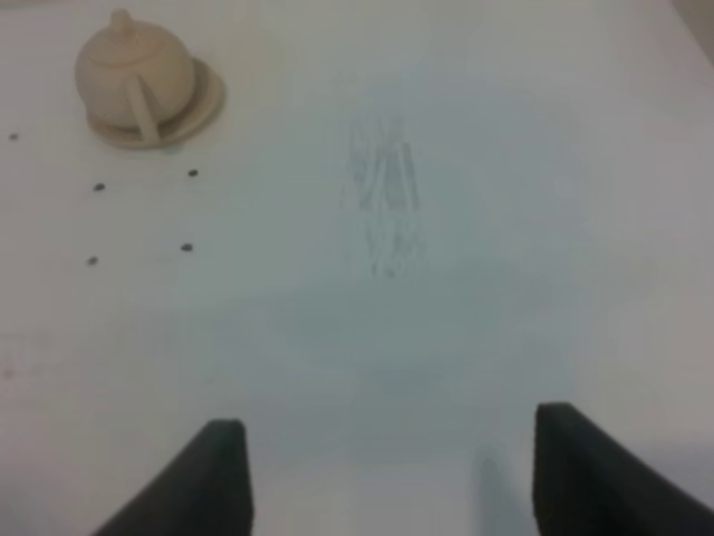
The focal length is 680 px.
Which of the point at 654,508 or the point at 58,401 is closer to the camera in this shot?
the point at 654,508

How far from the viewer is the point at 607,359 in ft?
1.298

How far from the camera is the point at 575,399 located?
1.257ft

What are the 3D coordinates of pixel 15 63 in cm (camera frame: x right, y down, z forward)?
(-31.0, -18.6, 61.7)

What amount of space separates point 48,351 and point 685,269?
402 mm

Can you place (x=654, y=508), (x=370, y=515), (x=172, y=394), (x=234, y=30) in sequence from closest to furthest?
1. (x=654, y=508)
2. (x=370, y=515)
3. (x=172, y=394)
4. (x=234, y=30)

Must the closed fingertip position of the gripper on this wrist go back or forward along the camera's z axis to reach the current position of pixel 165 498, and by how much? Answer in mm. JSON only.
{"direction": "back", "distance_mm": 30}

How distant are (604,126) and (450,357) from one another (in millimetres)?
224

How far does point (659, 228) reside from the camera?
0.446 meters

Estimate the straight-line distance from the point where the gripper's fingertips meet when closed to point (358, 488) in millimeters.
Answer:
259

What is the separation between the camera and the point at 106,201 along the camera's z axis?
0.505 metres

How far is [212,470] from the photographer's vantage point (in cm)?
9.8

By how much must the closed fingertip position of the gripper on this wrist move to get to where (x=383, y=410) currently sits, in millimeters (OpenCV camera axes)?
(11, 51, 269)

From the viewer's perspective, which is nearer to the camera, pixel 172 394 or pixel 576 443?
pixel 576 443

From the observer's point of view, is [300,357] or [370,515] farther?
[300,357]

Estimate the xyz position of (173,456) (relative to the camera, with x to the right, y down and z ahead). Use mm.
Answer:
(-105, 105, 385)

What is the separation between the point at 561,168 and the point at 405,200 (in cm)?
11.3

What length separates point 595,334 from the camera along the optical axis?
0.405 metres

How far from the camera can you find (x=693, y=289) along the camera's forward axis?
41.7 centimetres

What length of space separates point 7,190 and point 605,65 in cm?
47.2

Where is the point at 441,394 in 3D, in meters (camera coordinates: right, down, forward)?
(0.047, 0.072, 0.391)

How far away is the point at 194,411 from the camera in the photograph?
39.9 centimetres

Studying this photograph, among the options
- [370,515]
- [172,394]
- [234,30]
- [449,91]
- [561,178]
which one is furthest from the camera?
[234,30]

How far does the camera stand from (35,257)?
0.479 m

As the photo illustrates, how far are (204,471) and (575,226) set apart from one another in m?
0.397

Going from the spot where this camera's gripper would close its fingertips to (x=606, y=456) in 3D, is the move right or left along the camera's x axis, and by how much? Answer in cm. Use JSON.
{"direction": "right", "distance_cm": 3.2}

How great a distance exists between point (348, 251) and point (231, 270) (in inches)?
3.14
